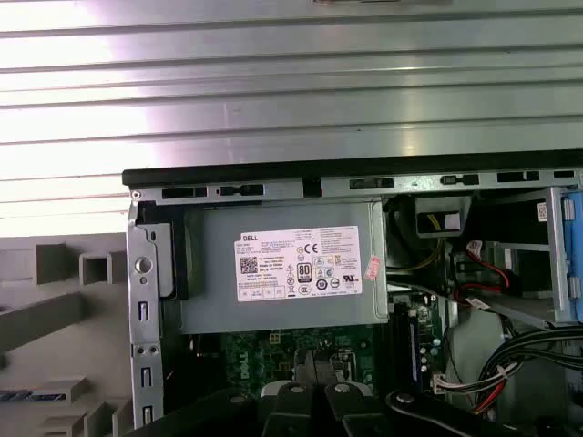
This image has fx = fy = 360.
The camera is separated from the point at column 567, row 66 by 39.2 cm.
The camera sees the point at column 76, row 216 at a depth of 37.8 cm.
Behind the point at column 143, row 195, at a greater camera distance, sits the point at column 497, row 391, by 9.9 cm.
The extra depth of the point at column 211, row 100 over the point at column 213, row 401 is 28.4 cm.
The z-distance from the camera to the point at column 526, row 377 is 38.2 cm.
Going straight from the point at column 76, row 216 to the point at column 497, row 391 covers 44.1 cm.
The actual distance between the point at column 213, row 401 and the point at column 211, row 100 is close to 34.3 cm.
